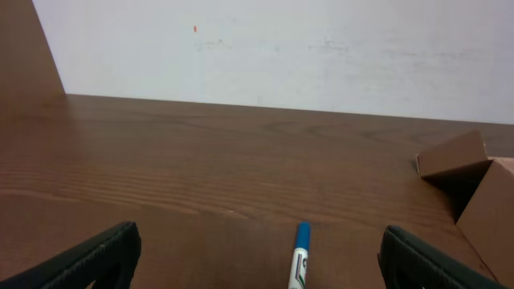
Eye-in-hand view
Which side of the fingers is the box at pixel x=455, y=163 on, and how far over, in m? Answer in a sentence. The side-to-side move that centers the gripper on the box at pixel x=455, y=163 is 0.25 m to the right.
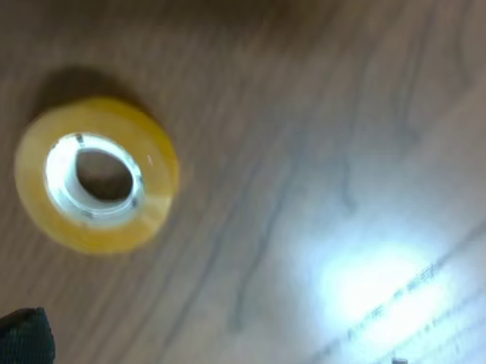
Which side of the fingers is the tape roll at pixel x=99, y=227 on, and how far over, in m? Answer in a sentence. The side-to-side move that centers the gripper on the tape roll at pixel x=99, y=227 is 0.06 m to the left.
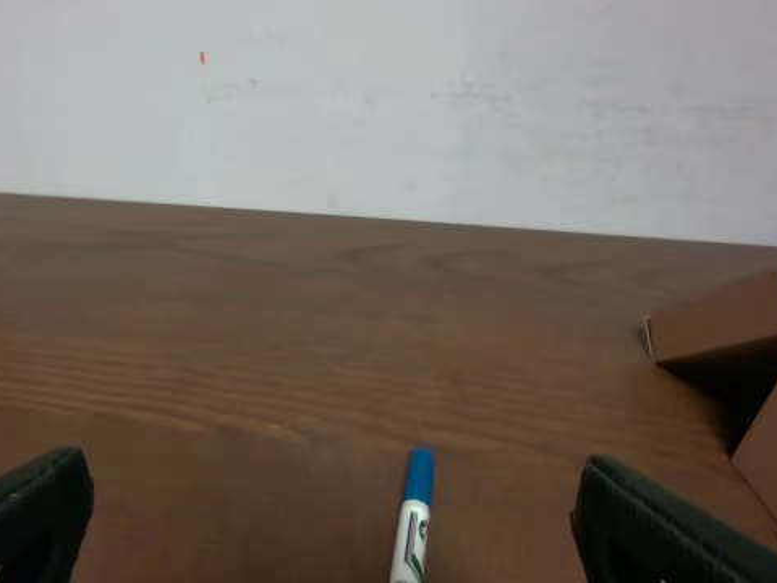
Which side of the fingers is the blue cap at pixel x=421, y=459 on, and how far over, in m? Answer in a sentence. The side-to-side move that centers the gripper on the blue cap at pixel x=421, y=459 is 0.05 m to the right.
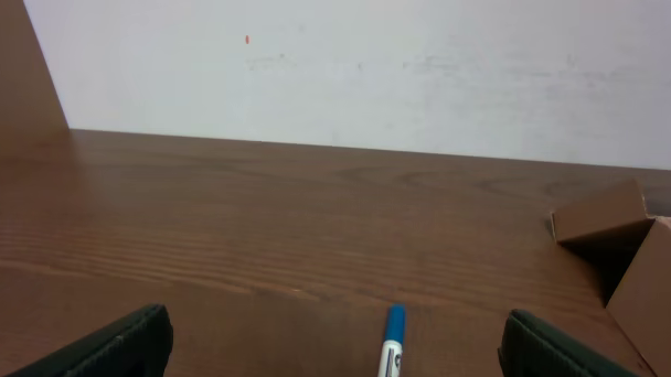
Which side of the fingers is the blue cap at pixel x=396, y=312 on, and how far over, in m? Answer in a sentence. The side-to-side move that centers the gripper on the blue cap at pixel x=396, y=312 is 0.05 m to the right.
